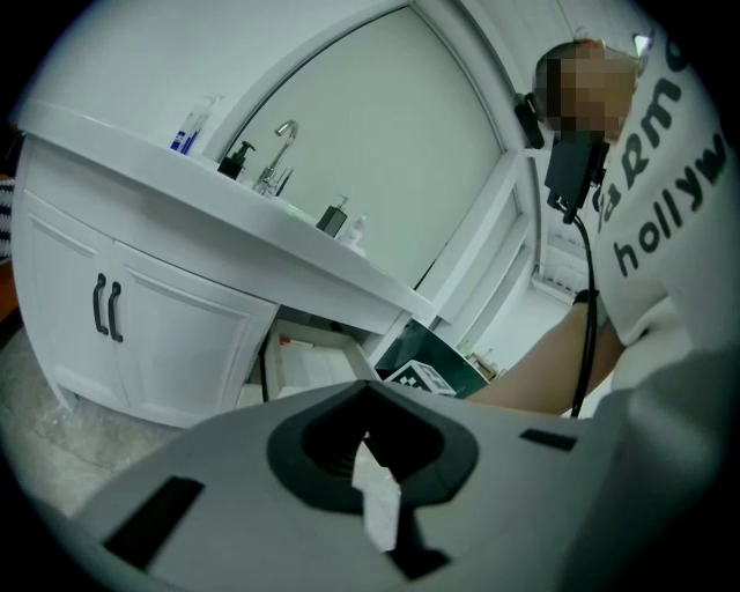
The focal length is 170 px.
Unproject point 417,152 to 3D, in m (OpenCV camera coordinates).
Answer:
(0.309, -0.916, 0.896)

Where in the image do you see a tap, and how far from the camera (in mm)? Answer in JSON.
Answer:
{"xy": [278, 157], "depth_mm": 438}

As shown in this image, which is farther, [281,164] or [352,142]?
[352,142]

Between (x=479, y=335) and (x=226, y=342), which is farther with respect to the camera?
(x=479, y=335)

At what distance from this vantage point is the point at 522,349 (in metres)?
2.859

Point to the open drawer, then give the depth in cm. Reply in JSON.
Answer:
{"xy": [303, 361], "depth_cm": 39.9}

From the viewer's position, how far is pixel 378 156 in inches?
32.19

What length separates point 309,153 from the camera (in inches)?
26.13

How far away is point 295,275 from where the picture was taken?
27.1cm

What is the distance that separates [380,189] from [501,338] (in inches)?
154.27

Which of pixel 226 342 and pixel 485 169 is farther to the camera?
pixel 485 169

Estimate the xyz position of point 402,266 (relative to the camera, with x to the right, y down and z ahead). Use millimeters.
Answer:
(260, -232, 1309)

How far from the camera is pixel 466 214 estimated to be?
1.356m

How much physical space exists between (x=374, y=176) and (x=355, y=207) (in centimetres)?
21.0

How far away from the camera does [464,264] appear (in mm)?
1358

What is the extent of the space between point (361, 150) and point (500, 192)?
1283mm

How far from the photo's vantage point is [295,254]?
22.3 centimetres

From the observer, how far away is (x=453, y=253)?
135.7 cm

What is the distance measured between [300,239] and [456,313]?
2.248 m
